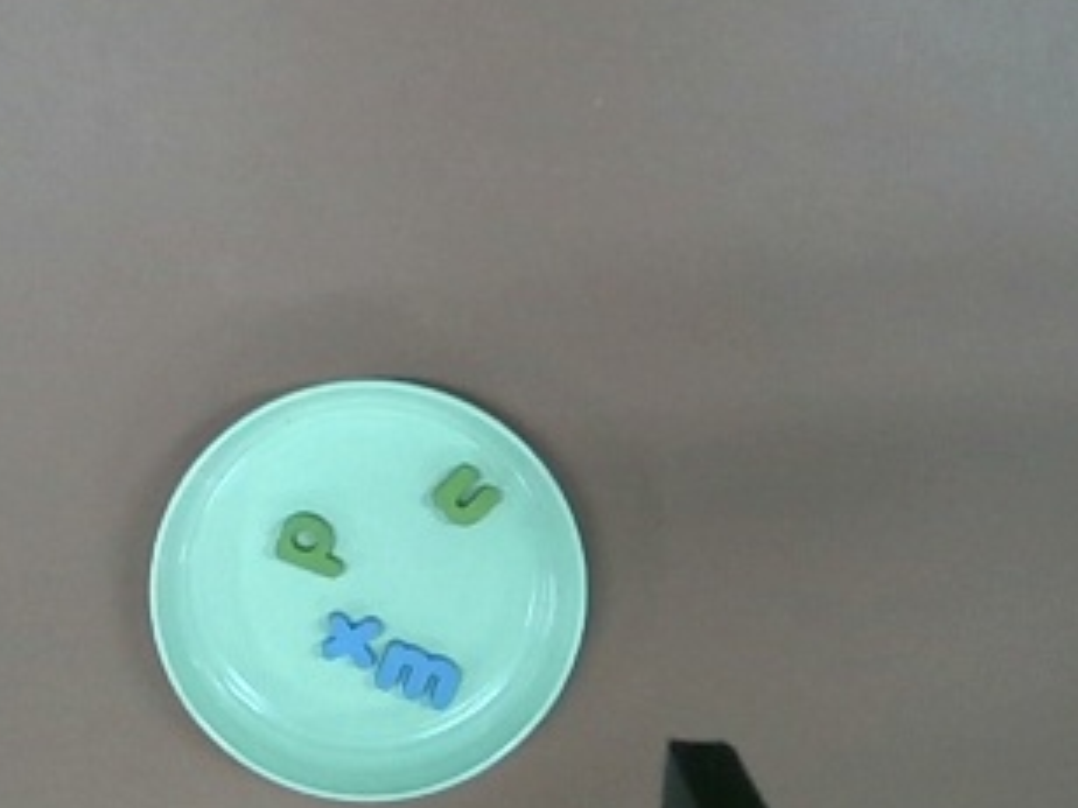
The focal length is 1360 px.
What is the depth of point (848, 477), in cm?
64.0
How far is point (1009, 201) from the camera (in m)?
0.625
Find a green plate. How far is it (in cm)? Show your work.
Position in the image: (253, 659)
Opposite edges: (148, 592), (589, 592)
Apparent size = 589 − 148 = 441 px
Physical size ≈ 20.2 cm
Depth = focal length × physical size ÷ apparent size = 1360 × 20.2 ÷ 441 = 62.3 cm
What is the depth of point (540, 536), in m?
0.633
